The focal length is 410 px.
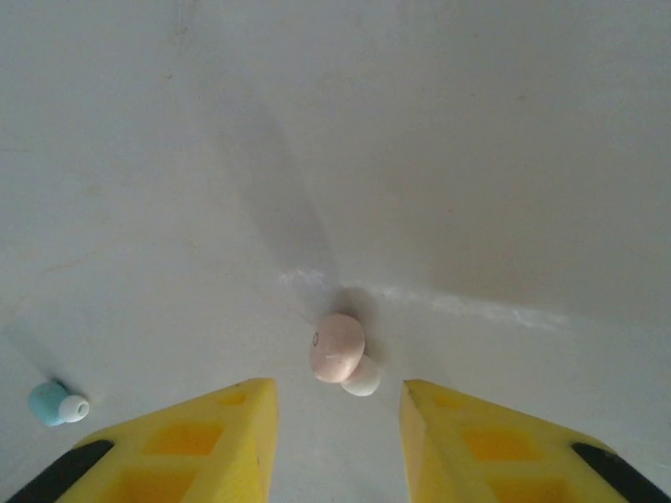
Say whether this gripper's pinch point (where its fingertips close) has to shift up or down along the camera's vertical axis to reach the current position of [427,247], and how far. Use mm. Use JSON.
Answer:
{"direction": "up", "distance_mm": 35}

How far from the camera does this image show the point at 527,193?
9.0 centimetres

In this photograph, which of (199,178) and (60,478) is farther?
(199,178)

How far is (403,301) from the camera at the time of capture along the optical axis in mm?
113

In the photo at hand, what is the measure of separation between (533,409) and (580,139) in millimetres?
75

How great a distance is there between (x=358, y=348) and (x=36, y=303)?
146 millimetres

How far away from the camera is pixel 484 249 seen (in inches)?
3.91

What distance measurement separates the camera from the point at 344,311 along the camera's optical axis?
4.78 inches

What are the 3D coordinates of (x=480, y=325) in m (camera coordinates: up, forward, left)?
(-0.020, 0.108, -0.039)

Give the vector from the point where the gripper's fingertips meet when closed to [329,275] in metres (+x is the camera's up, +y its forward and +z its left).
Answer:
(0.027, 0.024, 0.002)

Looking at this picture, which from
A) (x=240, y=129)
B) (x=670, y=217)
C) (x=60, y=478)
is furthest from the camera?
(x=240, y=129)

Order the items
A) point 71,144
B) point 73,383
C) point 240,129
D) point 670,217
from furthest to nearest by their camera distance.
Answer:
1. point 73,383
2. point 71,144
3. point 240,129
4. point 670,217

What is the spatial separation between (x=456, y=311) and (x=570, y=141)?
49mm

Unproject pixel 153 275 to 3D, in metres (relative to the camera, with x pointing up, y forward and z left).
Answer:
(-0.009, 0.142, 0.062)

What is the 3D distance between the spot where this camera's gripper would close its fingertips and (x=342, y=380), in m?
0.025

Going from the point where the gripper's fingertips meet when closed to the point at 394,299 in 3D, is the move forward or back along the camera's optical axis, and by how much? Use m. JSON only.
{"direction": "forward", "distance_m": 0.020}

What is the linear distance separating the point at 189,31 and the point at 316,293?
76 mm

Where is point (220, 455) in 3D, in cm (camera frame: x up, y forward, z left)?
(-3.0, 6.0, 1.6)

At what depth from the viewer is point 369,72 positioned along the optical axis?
0.090 m

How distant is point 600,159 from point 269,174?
2.99 inches

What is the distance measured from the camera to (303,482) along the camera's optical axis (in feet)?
0.544

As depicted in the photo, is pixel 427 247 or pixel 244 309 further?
pixel 244 309

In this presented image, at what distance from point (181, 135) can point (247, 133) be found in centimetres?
2.1

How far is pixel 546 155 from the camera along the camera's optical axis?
0.086 metres

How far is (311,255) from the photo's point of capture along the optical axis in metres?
0.116

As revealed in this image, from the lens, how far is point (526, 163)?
0.088m

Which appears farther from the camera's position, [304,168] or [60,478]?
[304,168]
